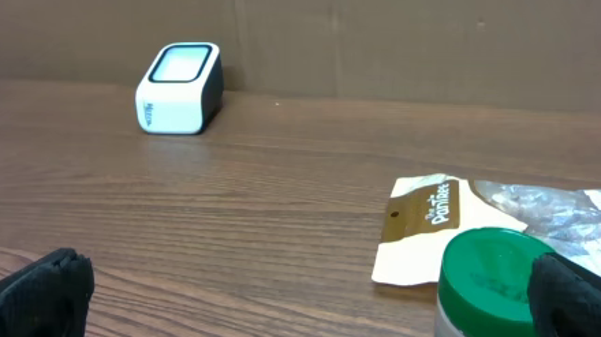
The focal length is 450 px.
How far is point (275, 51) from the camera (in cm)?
65.8
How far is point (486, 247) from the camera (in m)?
0.240
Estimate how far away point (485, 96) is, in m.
0.592
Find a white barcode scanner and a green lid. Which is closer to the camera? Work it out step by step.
White barcode scanner: pixel (178, 98), depth ≈ 55.1 cm
Green lid: pixel (491, 254), depth ≈ 23.6 cm
Comparison: 23.6 < 55.1
Closer: green lid
